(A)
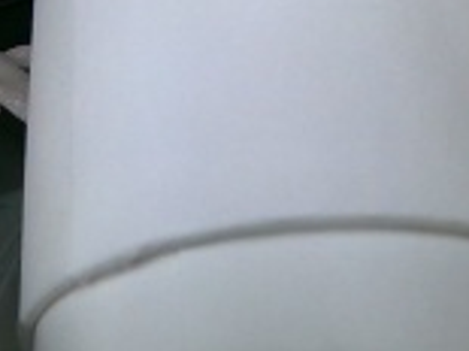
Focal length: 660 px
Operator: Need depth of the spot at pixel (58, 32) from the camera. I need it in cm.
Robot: Roughly 6.9 centimetres
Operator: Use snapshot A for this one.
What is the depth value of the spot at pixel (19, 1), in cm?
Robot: Roughly 42.0 centimetres
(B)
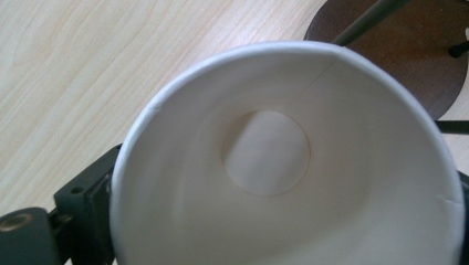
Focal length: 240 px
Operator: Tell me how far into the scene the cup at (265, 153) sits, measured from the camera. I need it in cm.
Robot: Roughly 16.1 centimetres
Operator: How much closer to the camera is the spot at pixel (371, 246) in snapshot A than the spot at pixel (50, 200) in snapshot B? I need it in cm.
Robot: 12.5 centimetres
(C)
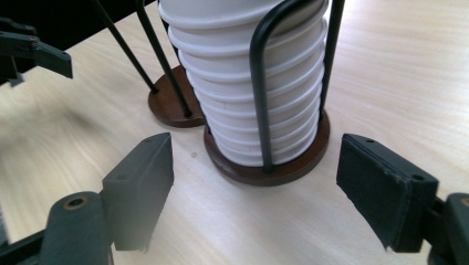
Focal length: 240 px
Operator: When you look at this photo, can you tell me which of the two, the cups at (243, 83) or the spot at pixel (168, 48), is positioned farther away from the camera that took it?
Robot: The spot at pixel (168, 48)
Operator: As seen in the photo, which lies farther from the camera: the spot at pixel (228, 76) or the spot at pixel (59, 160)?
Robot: The spot at pixel (59, 160)
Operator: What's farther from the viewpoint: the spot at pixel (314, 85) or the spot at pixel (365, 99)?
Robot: The spot at pixel (365, 99)
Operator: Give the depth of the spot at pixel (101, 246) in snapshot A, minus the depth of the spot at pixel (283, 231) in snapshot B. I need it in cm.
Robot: -4.6 centimetres
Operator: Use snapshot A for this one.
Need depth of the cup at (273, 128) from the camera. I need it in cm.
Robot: Roughly 5.3 centimetres
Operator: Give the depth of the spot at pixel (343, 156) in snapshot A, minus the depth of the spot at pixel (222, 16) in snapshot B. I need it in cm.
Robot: -11.8 centimetres
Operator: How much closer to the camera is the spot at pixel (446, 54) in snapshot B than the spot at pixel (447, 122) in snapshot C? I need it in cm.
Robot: 2.7 centimetres
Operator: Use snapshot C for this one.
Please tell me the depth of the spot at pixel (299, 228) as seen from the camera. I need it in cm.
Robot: Roughly 15.4 centimetres
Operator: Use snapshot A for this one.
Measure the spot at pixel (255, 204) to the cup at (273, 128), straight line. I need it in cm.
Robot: Roughly 0.7 centimetres
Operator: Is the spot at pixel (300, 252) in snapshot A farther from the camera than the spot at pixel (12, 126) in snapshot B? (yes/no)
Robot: No
